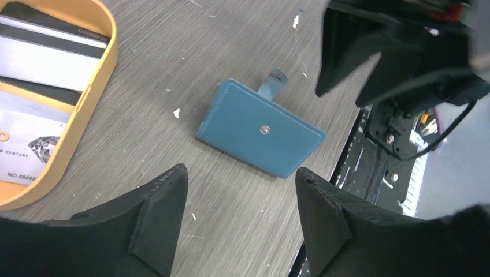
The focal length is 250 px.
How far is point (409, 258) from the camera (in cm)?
5.1
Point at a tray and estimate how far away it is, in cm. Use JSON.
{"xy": [84, 12], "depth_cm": 23.0}
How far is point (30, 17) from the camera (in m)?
0.219
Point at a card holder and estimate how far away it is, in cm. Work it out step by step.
Location: (251, 128)
Edge pixels: (216, 93), (319, 144)
Size in pixels = √((319 - 216)² + (144 - 93)²) = 115 px
True size ≈ 10.6 cm
Depth = focal length · true size / size in pixels = 250 · 10.6 / 115 = 23.0 cm
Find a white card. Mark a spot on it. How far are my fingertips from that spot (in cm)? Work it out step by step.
Where the fingertips would meet: at (240, 170), depth ≈ 14.9 cm
White card: at (31, 133), depth ≈ 19.8 cm
Ahead = object depth - fingertip depth = 19.8 - 14.9 = 4.9 cm
Right of the fingertips ≈ -16.8 cm
Down from the fingertips ≈ -2.4 cm
Distance = √(ahead² + right² + down²) = √(4.9² + (-16.8)² + (-2.4)²) = 17.7 cm
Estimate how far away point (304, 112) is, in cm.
32.3
